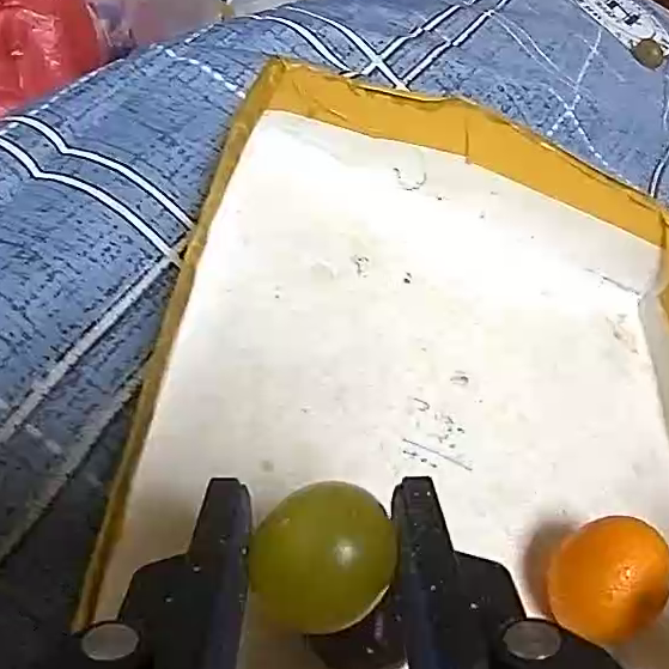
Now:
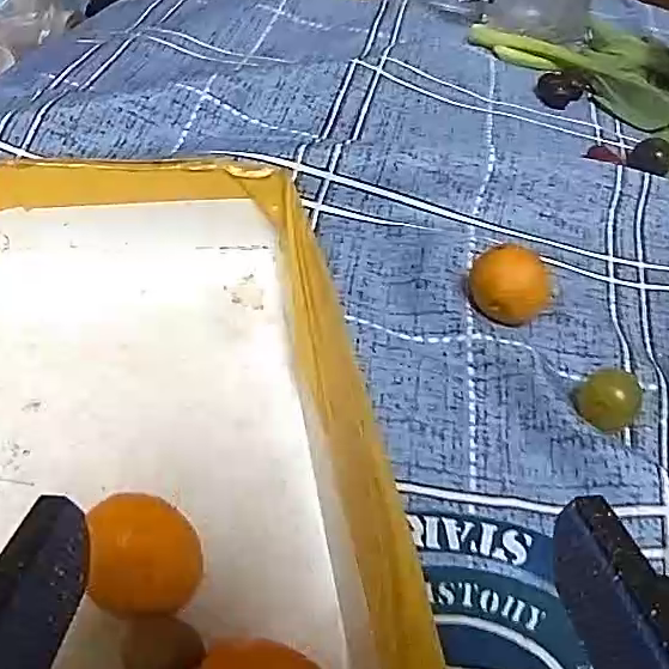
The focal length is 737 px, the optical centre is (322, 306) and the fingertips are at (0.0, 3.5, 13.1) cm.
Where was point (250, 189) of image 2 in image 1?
[667, 241]
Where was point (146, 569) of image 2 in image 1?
[647, 603]
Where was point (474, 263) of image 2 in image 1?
out of view
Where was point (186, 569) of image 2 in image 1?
[655, 611]
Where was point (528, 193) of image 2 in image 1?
out of view
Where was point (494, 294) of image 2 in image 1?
out of view
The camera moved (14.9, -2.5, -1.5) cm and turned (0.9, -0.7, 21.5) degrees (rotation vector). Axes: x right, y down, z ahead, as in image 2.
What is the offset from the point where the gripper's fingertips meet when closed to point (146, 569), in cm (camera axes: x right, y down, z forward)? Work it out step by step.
Same point in image 1: (647, 603)
Lens distortion: too large to triangulate
Depth by eye ≈ 17.4 cm
Right of the camera ≈ -4.4 cm
Down from the camera ≈ 6.6 cm
From the fingertips = (right, down, depth) - fingertips = (-4.4, 6.6, 17.4) - (0.0, 3.5, 13.1) = (-4.4, 3.1, 4.3) cm
Between the fingers? no
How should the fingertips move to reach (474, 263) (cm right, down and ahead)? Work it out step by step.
Same point in image 1: out of view, so can't triangulate
Depth by eye ≈ 28.8 cm
Right of the camera ≈ 6.1 cm
Down from the camera ≈ -1.7 cm
From the fingertips = (right, down, depth) - fingertips = (6.1, -1.7, 28.8) - (0.0, 3.5, 13.1) = (6.1, -5.2, 15.7) cm
Between the fingers? no
